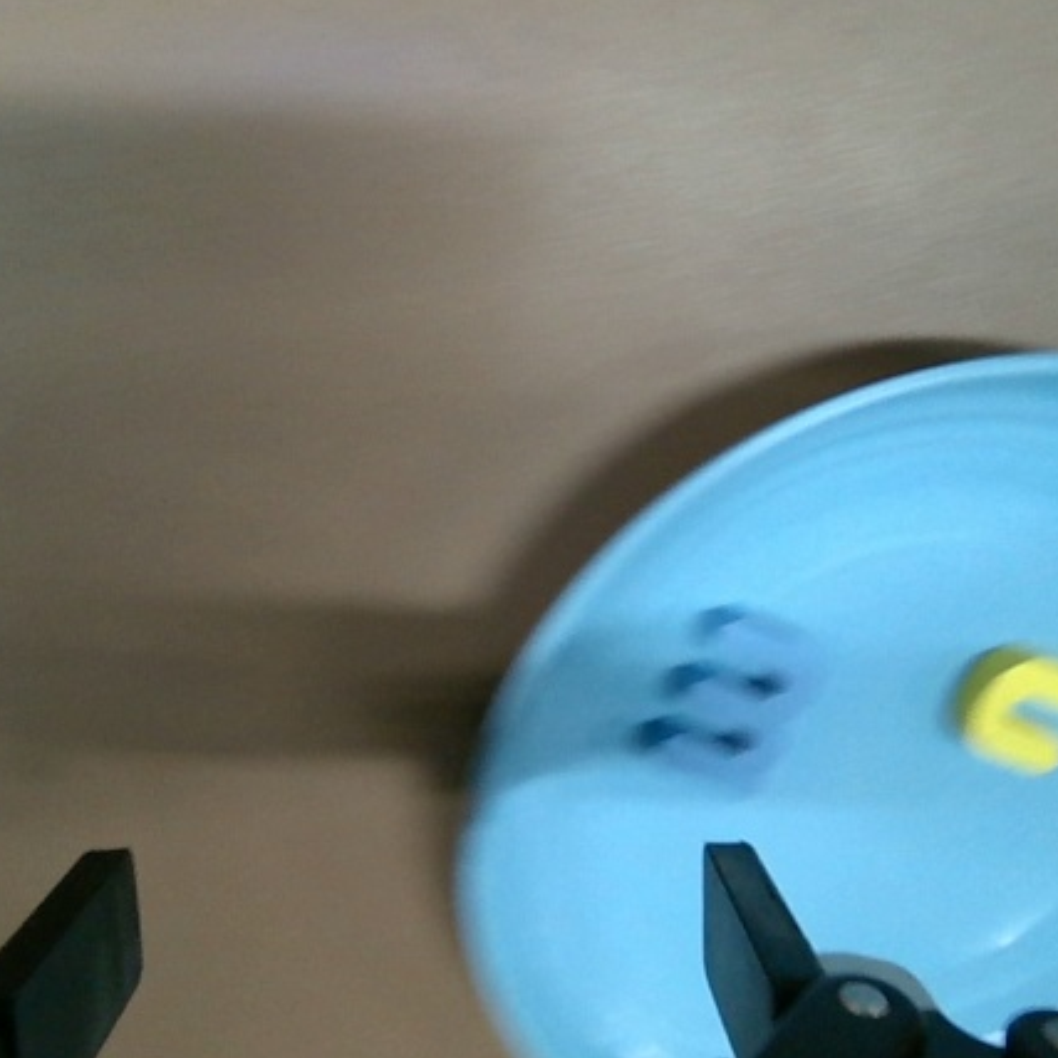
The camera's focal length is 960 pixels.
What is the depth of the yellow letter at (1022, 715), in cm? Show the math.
True span: about 2.5 cm
Edges: (1000, 764), (1050, 657)
Apparent span = sqrt((1050 - 1000)^2 + (764 - 657)^2) = 118 px
Depth = focal length * true span / apparent span = 960 * 2.5 / 118 = 20.3 cm
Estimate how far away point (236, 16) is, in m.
0.160
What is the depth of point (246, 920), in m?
0.213
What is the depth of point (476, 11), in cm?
16.2
